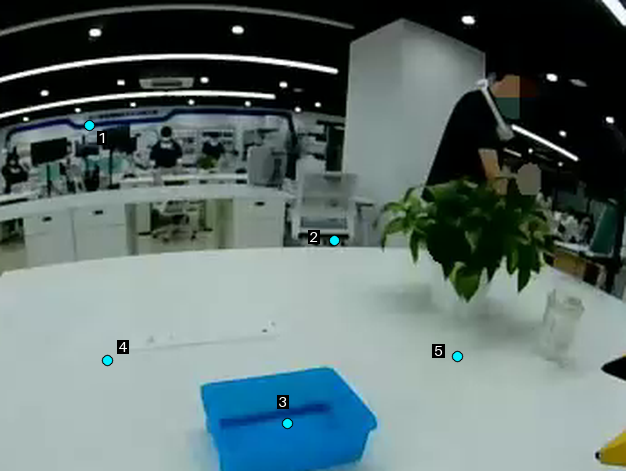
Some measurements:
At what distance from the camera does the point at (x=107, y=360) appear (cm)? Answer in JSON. {"result_cm": 49.5}
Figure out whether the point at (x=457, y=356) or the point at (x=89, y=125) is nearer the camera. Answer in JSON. {"result": "point at (x=457, y=356)"}
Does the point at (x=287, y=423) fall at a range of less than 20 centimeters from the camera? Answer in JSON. {"result": false}
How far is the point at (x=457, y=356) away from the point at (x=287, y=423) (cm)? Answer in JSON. {"result_cm": 36.3}
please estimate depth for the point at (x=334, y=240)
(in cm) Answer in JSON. {"result_cm": 323.3}
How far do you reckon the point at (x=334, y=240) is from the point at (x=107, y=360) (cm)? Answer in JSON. {"result_cm": 278.5}
